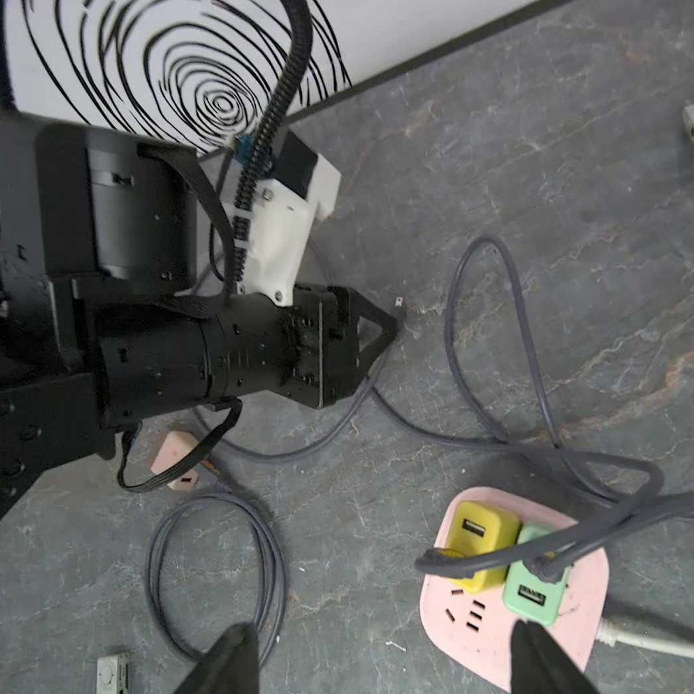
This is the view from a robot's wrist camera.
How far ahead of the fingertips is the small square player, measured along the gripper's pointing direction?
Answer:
about 18.4 centimetres
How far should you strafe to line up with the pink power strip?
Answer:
right by 6.1 centimetres
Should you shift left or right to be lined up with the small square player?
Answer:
left
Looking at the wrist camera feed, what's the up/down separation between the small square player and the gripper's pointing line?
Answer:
down by 30.4 centimetres
